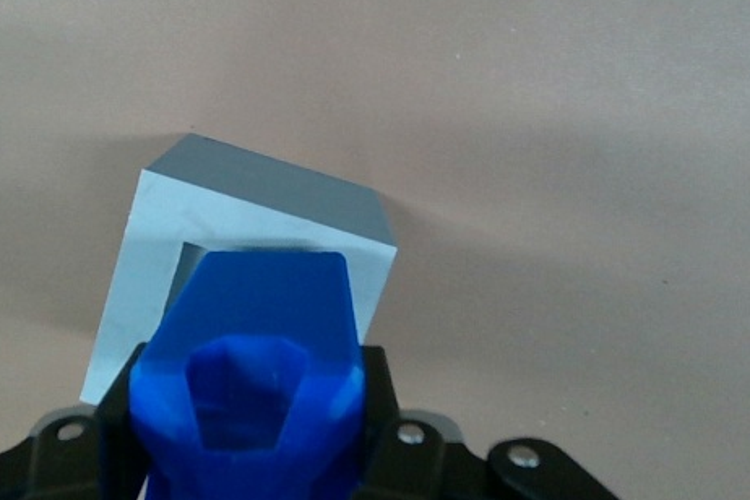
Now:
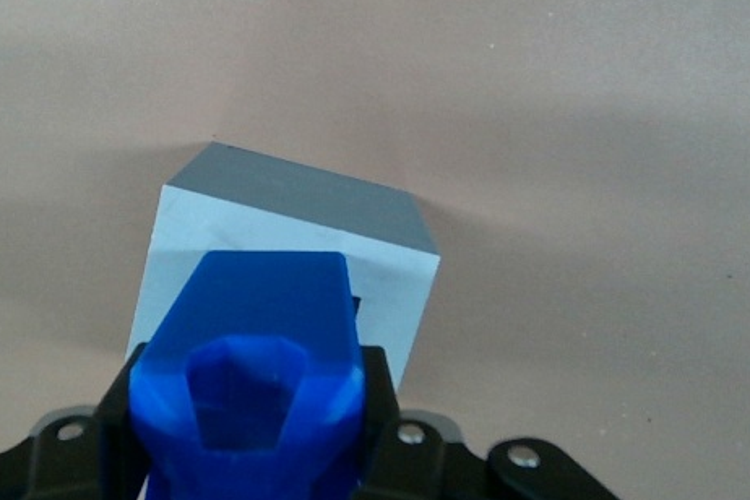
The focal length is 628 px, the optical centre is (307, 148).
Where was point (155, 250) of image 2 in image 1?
[130, 232]
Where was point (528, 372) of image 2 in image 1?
[476, 364]
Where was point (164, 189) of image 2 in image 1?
[143, 174]
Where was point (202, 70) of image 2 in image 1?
[183, 64]
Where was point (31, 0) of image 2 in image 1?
out of view
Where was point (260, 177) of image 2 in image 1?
[234, 168]
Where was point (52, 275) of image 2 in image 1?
[28, 253]
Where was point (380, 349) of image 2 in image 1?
on the gripper
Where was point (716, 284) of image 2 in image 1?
[652, 289]
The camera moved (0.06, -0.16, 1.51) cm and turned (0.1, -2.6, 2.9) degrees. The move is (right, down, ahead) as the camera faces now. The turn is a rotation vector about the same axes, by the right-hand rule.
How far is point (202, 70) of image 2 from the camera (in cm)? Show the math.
Same point in image 1: (183, 64)
Lens distortion: small
With the camera's turn undone = (183, 64) rotated by (-0.1, 2.6, -2.9) degrees = (208, 71)
Shift in x = 208 − 202 = 6 px, too small to triangulate
Depth by eye ≈ 26.3 cm
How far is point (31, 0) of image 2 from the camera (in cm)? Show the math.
Same point in image 1: out of view, so can't triangulate
Depth by eye ≈ 25.9 cm
